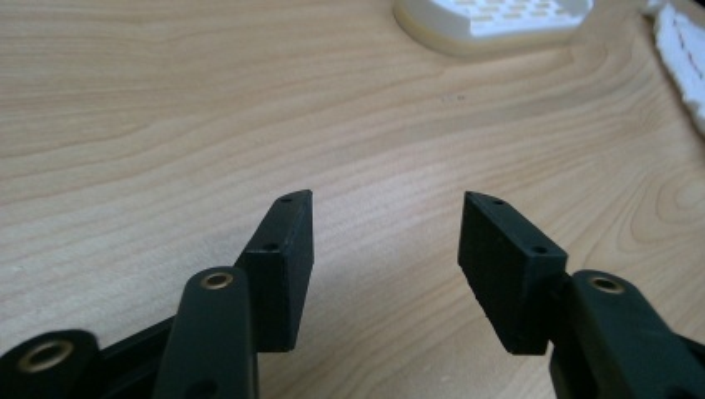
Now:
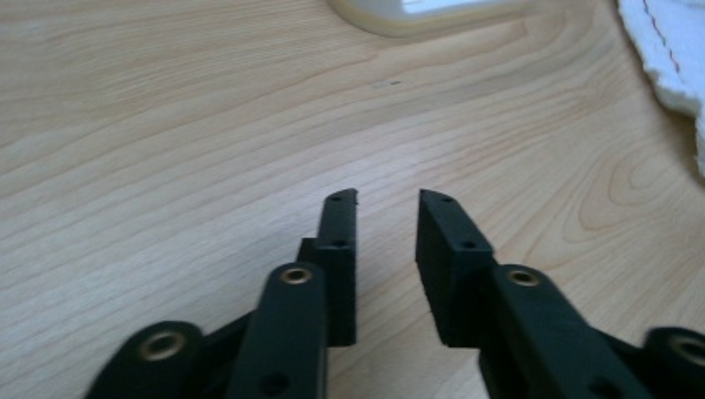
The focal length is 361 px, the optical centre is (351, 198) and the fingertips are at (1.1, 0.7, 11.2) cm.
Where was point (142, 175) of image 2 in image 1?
[252, 162]
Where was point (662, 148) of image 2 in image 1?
[702, 174]
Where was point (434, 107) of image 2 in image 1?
[496, 121]
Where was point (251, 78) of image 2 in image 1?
[338, 84]
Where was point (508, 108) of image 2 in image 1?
[561, 127]
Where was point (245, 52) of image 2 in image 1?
[330, 61]
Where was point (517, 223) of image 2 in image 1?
[575, 231]
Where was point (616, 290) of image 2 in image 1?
[668, 298]
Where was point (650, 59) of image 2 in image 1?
[689, 91]
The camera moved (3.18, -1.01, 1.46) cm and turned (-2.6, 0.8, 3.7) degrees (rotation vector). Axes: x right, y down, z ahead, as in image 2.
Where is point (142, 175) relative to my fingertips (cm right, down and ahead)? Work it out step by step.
Same point in image 1: (252, 162)
Lens distortion: small
With the camera's turn undone = (252, 162) rotated by (2.6, -0.8, -3.7) degrees = (243, 152)
Parallax in x = 243 - 142 = 101 px
Pixels from centre = 243 - 351 = -108 px
Depth = (focal length * move right - pixels from centre * move ahead) / parallax = (361 * 3.18 - (-108) * 1.46) / 101 = (1147.98 - (-157.68)) / 101 = 1305.66 / 101 = 12.9 cm
Right of the camera = (x - centre x) * depth / focal length = (142 - 351) * 12.9 / 361 = -7.5 cm
Down from the camera = (y - centre y) * depth / focal length = (175 - 198) * 12.9 / 361 = -0.8 cm
From the fingertips = (right, down, depth) - fingertips = (-7.5, -0.8, 12.9) - (1.1, 0.7, 11.2) = (-8.6, -1.5, 1.7) cm
Is that point where the fingertips would close? no
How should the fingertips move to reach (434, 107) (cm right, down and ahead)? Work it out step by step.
Same point in image 1: (496, 121)
Lens distortion: small
With the camera's turn undone = (496, 121) rotated by (2.6, -0.8, -3.7) degrees = (486, 95)
Parallax in x = 486 - 434 = 52 px
Pixels from centre = 486 - 351 = 135 px
Depth = (focal length * move right - pixels from centre * move ahead) / parallax = (361 * 3.18 - 135 * 1.46) / 52 = (1147.98 - 197.1) / 52 = 950.88 / 52 = 18.3 cm
Right of the camera = (x - centre x) * depth / focal length = (434 - 351) * 18.3 / 361 = 4.2 cm
Down from the camera = (y - centre y) * depth / focal length = (107 - 198) * 18.3 / 361 = -4.6 cm
From the fingertips = (right, down, depth) - fingertips = (4.2, -4.6, 18.3) - (1.1, 0.7, 11.2) = (3.1, -5.3, 7.1) cm
Is that point where the fingertips would close? no
